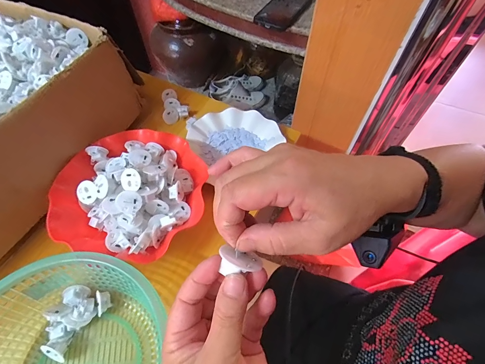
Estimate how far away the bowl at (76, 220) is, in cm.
42.3
